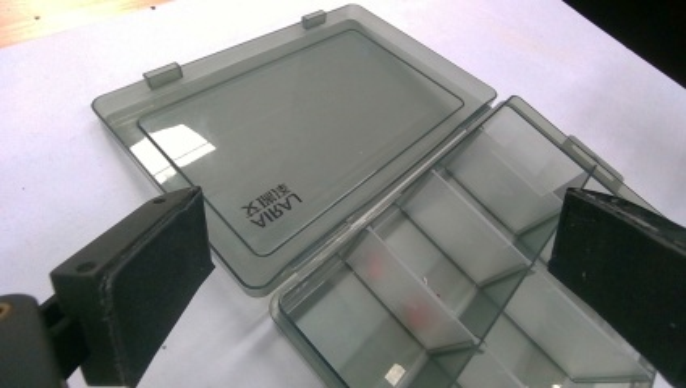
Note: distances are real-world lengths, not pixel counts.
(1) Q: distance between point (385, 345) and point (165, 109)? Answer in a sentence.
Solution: The straight-line distance between point (385, 345) and point (165, 109) is 0.173 metres.
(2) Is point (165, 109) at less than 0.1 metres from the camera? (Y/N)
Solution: N
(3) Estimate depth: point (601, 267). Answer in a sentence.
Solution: Measured from the camera, point (601, 267) is 0.073 metres away.
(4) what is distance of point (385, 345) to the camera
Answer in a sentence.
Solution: From the lens, point (385, 345) is about 0.167 metres away.
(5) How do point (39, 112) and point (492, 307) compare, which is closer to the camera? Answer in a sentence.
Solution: Of point (39, 112) and point (492, 307), the shallower in depth is point (492, 307).
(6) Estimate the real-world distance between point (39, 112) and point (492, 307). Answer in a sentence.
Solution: distance from point (39, 112) to point (492, 307) is roughly 0.242 metres
